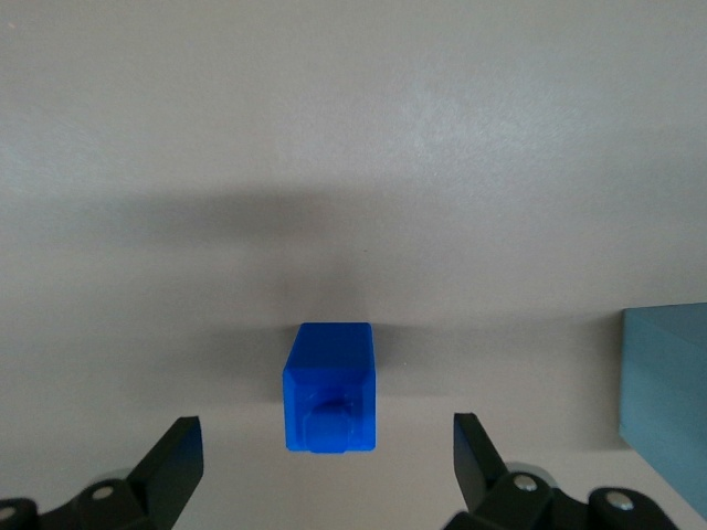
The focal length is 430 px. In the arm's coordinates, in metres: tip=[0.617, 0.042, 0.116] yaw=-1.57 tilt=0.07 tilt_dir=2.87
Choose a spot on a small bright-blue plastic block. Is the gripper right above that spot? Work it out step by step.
Small bright-blue plastic block: at (329, 369)
Going straight down, the gripper lands at: (347, 312)
Error right in the picture ≈ -0.006 m
Error up in the picture ≈ -0.008 m
Picture right, in the arm's axes = (cos(yaw), sin(yaw)) = (cos(-1.57), sin(-1.57)) = (0.001, -1.000)
Picture up, in the arm's axes = (-sin(yaw), cos(yaw)) = (1.000, 0.001)
Move = error right × picture right + error up × picture up = -0.006 × (0.001, -1.000) + (-0.008) × (1.000, 0.001) = (-0.008, 0.006) m
Target = tip + move = (0.617, 0.042) + (-0.008, 0.006) = (0.609, 0.048) m
Distance to move = √((-0.008)² + 0.006²) = 0.010 m
Lined up (within 0.02 m)? 0.010 < 0.02, so yes
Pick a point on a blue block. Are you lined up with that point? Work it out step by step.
Blue block: at (664, 370)
Going straight down, the gripper lands at: (347, 312)
Error right in the picture ≈ 0.176 m
Error up in the picture ≈ -0.024 m
Picture right, in the arm's axes = (cos(yaw), sin(yaw)) = (cos(-1.57), sin(-1.57)) = (0.001, -1.000)
Picture up, in the arm's axes = (-sin(yaw), cos(yaw)) = (1.000, 0.001)
Move = error right × picture right + error up × picture up = 0.176 × (0.001, -1.000) + (-0.024) × (1.000, 0.001) = (-0.024, -0.176) m
Target = tip + move = (0.617, 0.042) + (-0.024, -0.176) = (0.593, -0.134) m
Distance to move = √((-0.024)² + (-0.176)²) = 0.178 m
Lined up (within 0.02 m)? 0.178 ≥ 0.02, so no
